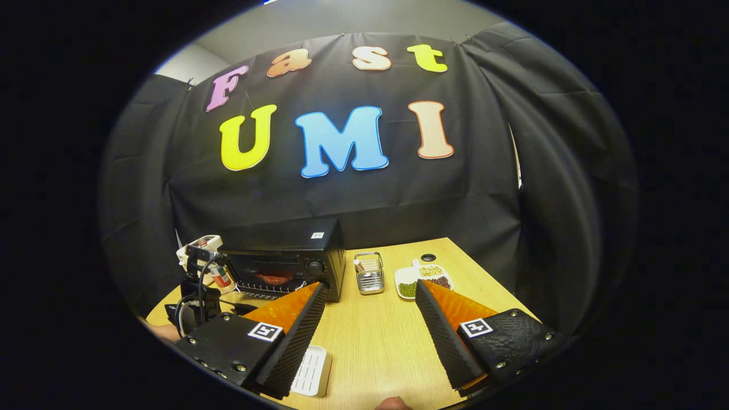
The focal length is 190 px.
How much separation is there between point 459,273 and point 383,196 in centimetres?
41.8

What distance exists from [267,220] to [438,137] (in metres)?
0.824

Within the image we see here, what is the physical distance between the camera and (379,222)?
720 millimetres

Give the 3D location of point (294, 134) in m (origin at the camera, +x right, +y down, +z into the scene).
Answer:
(-0.292, -0.338, 0.633)

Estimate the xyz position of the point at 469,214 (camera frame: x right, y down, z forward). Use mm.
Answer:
(446, 29, 711)

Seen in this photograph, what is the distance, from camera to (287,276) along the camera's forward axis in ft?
1.349

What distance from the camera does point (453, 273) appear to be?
0.460 meters

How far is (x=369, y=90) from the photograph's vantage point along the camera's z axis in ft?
1.991

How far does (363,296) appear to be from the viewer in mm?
425

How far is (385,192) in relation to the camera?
69.7 centimetres

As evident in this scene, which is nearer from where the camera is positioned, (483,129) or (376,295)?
(376,295)

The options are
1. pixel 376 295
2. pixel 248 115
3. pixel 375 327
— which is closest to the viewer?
pixel 375 327

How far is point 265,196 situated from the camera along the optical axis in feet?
2.247

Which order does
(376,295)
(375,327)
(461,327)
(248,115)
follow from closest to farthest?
(461,327) → (375,327) → (376,295) → (248,115)

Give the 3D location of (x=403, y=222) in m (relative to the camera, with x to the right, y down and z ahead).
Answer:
(0.146, 0.061, 0.722)

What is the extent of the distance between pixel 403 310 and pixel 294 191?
607 mm

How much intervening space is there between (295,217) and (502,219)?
3.095ft

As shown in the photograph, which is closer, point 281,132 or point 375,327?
point 375,327

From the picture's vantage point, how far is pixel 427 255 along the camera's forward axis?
1.942ft

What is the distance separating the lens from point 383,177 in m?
0.685

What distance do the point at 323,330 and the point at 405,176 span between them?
0.632m

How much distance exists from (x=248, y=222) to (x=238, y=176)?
0.808ft

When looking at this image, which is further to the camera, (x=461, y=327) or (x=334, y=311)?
(x=334, y=311)
